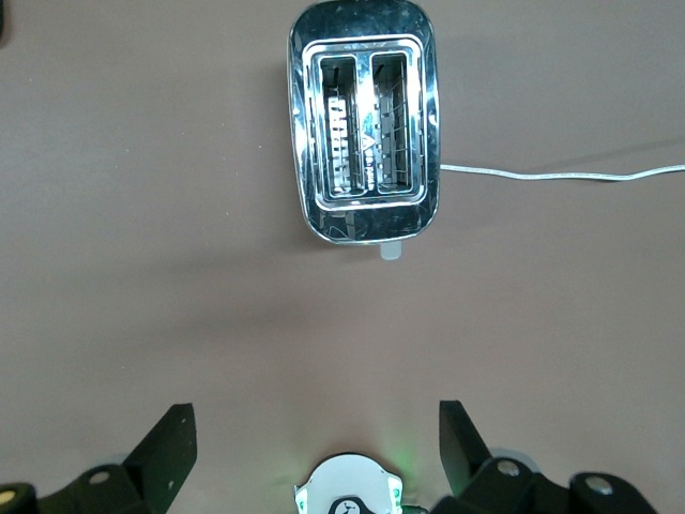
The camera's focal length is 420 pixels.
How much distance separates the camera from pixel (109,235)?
621mm
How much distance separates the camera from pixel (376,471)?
711mm
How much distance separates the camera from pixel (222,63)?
578mm
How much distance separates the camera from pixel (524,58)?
592mm
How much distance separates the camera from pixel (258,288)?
650mm
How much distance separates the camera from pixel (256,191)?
618mm
